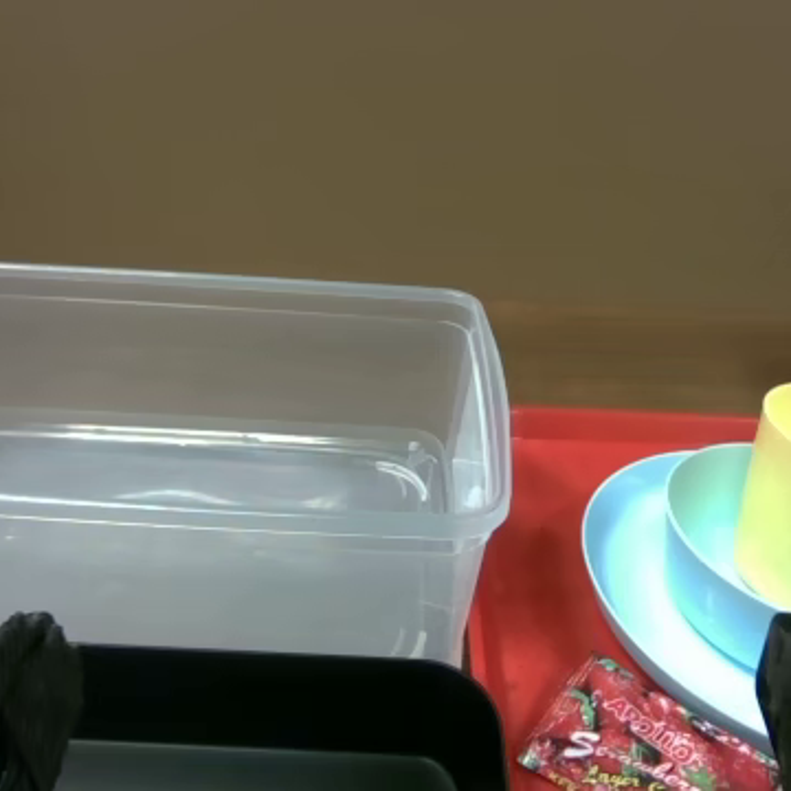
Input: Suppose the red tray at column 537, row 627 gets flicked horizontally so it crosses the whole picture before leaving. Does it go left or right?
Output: Left.
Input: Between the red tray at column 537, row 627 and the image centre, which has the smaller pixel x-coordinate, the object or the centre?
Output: The centre.
